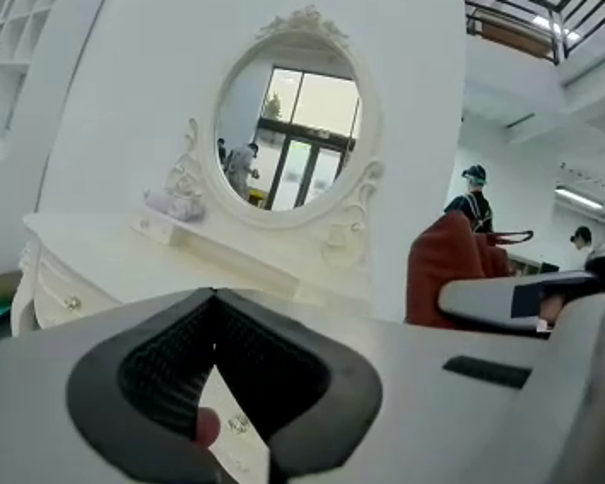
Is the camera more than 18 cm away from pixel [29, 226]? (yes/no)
Yes.

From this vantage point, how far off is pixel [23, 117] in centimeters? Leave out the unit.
62.1

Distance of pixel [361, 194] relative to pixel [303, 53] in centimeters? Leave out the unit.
46.8

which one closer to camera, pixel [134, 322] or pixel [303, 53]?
pixel [134, 322]

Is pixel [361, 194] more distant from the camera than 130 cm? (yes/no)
No.

